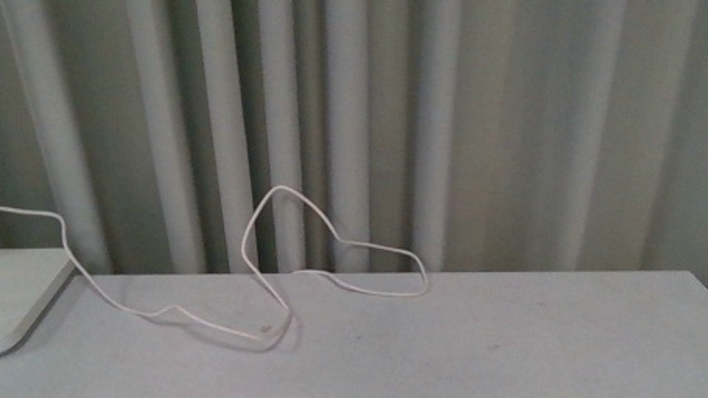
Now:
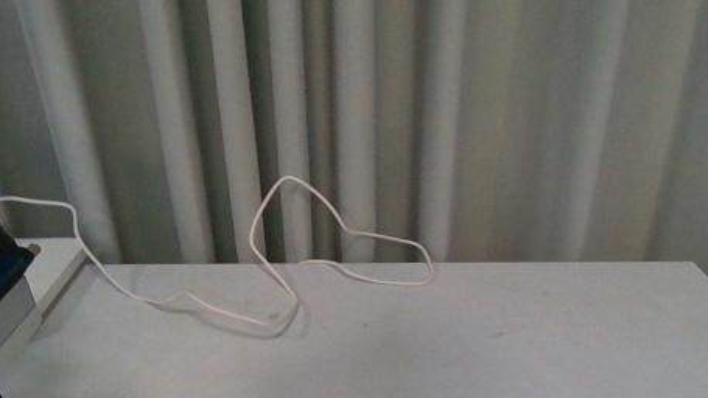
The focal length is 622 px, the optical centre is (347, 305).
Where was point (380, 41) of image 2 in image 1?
[373, 49]
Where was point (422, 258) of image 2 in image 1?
[416, 268]
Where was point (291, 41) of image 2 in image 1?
[282, 49]
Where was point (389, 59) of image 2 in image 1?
[382, 67]
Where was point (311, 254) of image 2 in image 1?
[304, 263]
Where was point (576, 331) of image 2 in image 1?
[572, 343]
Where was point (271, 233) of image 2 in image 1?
[263, 243]
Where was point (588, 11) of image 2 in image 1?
[583, 18]
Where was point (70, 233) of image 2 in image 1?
[59, 244]
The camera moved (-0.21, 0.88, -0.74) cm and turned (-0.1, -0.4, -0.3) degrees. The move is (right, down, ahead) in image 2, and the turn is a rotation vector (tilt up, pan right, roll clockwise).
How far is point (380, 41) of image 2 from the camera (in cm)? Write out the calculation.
Same point in image 1: (373, 49)
Lens distortion: small
With the camera's turn undone = (373, 49) rotated by (0.1, 0.4, 0.3) degrees = (379, 48)
Parallax in y = 48 - 41 = 7 px, too small to triangulate
Estimated depth ≈ 51.2 cm
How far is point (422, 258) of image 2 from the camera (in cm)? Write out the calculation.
Same point in image 1: (416, 268)
Lens distortion: small
With the camera's turn undone = (416, 268) rotated by (0.1, 0.4, 0.3) degrees = (421, 267)
Parallax in y = 267 - 258 = 9 px, too small to triangulate
Estimated depth ≈ 60.2 cm
